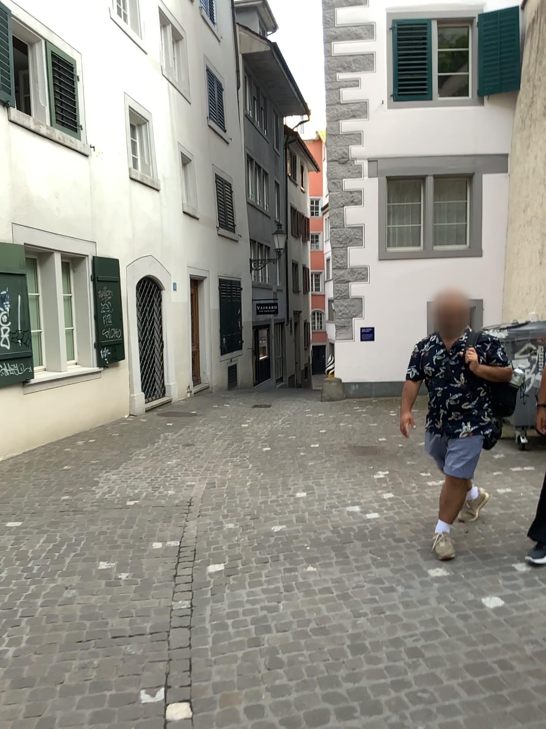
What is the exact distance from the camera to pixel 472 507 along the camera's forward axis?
4.23m

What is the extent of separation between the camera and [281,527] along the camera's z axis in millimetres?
4422

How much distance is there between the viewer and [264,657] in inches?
106

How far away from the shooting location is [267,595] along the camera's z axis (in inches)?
131

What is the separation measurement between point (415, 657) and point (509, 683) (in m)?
0.39

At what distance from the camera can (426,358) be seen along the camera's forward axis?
385cm

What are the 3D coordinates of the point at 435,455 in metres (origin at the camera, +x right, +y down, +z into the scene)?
(1.02, 0.62, 3.77)

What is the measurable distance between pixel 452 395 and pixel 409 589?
119 centimetres

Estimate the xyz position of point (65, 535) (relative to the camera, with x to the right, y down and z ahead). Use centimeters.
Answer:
(-153, 132, 447)

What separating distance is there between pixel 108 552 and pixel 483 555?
7.99 ft

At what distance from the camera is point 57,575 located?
375 cm

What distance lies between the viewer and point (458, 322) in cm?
370

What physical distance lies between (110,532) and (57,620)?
138 centimetres

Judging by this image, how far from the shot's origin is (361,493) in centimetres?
497

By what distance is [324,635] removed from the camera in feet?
9.30

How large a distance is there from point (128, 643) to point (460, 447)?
220 cm

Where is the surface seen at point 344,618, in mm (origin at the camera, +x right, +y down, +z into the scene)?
(356, 1287, 2982)
